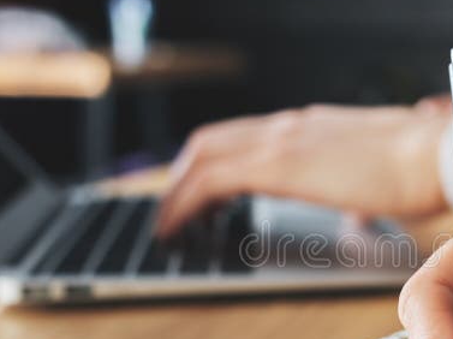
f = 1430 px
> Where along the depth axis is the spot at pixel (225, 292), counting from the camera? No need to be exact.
65 cm
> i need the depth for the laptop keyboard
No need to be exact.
70 cm
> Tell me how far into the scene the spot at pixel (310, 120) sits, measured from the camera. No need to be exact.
72 cm
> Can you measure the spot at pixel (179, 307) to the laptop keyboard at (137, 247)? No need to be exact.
7 cm
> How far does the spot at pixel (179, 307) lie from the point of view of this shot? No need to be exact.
64 cm
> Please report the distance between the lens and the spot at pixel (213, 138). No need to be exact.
73 cm
